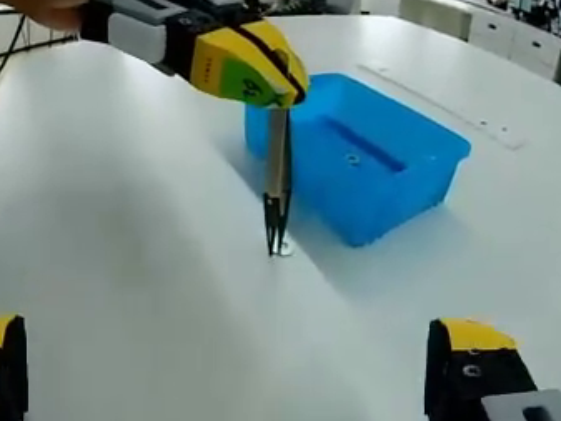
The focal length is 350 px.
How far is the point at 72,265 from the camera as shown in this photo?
191mm

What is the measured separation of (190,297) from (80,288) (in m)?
0.07

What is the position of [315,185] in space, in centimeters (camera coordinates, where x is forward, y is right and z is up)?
(24.2, 2.4, 1.7)

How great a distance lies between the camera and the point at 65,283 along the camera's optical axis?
0.18 m

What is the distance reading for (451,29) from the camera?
8.894 feet

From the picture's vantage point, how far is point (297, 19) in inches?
33.90

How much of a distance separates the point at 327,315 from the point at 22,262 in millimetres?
193

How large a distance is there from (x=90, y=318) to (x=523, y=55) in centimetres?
269.9

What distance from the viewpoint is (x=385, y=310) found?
0.19 metres

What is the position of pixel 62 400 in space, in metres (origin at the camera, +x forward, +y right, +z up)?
(0.127, -0.098, -0.096)

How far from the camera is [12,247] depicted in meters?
0.19

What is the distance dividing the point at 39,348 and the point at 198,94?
345 millimetres

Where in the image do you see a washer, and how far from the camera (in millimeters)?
[277,248], 217 millimeters

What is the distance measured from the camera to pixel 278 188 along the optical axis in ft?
0.59

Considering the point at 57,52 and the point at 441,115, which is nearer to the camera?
the point at 441,115

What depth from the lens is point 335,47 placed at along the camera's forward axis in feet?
2.05

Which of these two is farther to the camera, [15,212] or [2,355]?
[15,212]

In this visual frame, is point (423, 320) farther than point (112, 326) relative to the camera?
Yes
